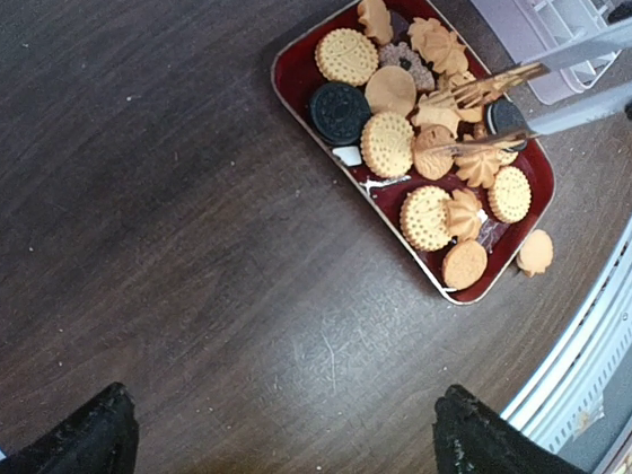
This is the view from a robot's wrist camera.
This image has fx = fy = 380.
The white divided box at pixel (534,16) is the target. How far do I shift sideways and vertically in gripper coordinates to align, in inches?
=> 8.8 in right; 5.6 in up.
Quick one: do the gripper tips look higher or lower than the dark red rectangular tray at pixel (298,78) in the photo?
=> Lower.
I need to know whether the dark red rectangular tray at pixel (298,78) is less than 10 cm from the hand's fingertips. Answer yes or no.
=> No.
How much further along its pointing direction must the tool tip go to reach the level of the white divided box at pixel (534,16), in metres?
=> 0.246 m.
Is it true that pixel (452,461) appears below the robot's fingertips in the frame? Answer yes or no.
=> Yes.
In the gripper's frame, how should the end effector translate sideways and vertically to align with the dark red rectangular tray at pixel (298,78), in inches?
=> 0.4 in right; 2.7 in up.
